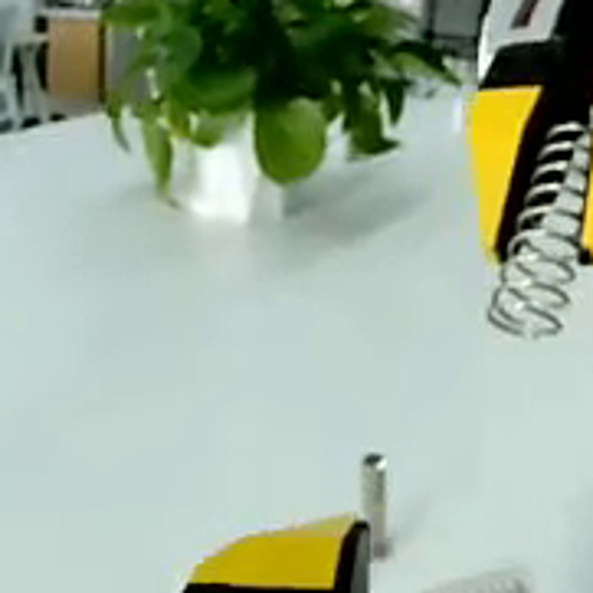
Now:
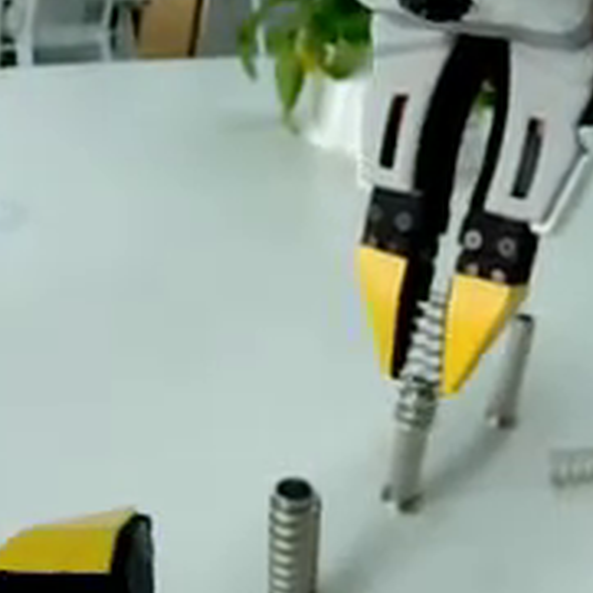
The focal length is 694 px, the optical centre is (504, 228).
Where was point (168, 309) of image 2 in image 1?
[46, 460]
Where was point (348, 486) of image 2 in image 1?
out of view
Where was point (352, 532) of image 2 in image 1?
out of view
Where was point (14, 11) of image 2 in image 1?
out of view
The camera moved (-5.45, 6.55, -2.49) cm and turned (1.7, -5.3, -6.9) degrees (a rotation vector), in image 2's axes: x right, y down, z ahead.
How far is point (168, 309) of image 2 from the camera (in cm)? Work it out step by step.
Match in image 1: (46, 460)
Lens distortion: too large to triangulate
Depth ≈ 36.2 cm
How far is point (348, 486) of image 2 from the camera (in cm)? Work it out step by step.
Match in image 1: out of view, so can't triangulate
Depth ≈ 26.8 cm
